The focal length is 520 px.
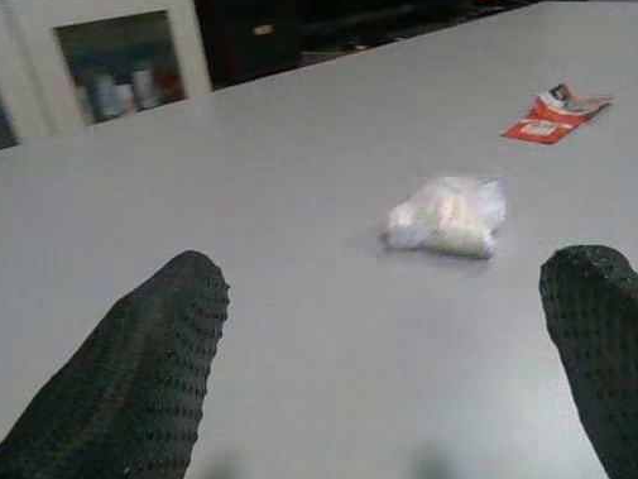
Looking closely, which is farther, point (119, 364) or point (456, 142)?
point (456, 142)

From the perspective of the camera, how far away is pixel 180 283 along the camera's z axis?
0.277ft

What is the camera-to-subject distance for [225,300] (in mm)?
105

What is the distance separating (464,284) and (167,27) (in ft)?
3.300

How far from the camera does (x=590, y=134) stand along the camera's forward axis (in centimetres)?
45.1

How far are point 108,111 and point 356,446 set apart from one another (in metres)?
1.021

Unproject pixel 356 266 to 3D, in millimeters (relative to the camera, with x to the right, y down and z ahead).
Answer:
(22, 16, 301)

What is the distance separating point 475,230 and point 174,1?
97.4 centimetres

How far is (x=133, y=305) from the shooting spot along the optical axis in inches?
3.04

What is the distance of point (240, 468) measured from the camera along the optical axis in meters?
0.190

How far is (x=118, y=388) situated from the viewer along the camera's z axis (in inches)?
2.45

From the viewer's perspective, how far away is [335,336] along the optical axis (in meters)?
0.248

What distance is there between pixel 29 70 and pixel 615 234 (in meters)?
0.980

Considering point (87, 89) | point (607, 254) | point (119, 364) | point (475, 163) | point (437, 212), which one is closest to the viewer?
point (119, 364)

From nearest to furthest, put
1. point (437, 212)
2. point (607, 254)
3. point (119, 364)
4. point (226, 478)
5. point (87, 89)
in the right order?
point (119, 364)
point (607, 254)
point (226, 478)
point (437, 212)
point (87, 89)

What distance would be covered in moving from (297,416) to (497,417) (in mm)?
79

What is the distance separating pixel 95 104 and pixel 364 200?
84.6 centimetres

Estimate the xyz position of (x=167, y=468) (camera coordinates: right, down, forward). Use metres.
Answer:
(-0.021, 0.032, 0.072)

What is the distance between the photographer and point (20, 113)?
3.054 ft

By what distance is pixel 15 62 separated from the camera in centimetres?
90.9

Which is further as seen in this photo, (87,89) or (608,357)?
(87,89)

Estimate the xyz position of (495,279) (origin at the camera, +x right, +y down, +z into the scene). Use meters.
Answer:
(0.096, 0.023, 0.275)

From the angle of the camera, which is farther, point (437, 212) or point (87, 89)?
point (87, 89)
